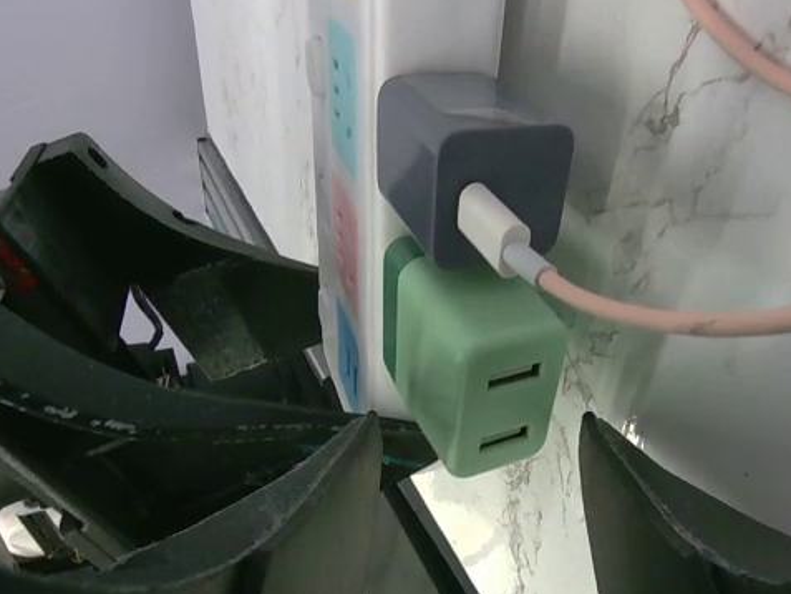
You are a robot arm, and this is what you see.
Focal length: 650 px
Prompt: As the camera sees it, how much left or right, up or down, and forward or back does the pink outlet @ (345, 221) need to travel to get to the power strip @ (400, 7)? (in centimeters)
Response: Right: 2.2 cm / up: 3.3 cm / back: 5.1 cm.

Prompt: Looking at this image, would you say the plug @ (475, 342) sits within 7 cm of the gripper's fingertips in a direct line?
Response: Yes.

